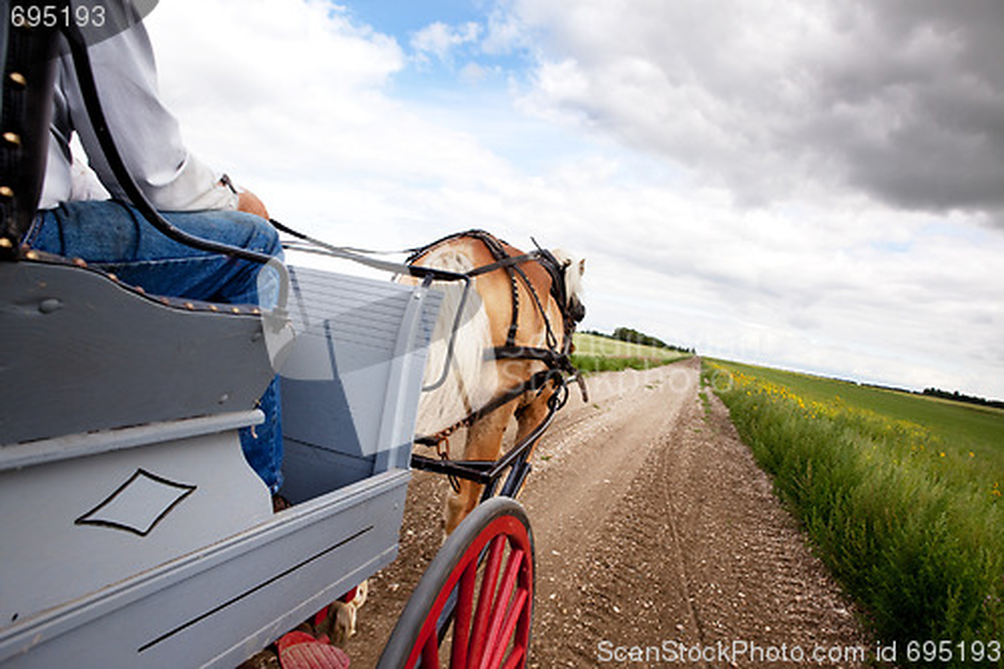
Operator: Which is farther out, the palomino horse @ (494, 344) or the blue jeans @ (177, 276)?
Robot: Farther: the palomino horse
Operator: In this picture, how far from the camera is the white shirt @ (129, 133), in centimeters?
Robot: Somewhere near 127.2 cm.
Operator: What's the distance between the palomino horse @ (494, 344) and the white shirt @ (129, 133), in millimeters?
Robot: ~1764 mm
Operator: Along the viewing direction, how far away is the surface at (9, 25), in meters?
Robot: Approximately 0.998 m.
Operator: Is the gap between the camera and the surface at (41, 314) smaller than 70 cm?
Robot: no
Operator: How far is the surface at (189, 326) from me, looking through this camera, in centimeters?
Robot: About 121.7 cm from the camera.
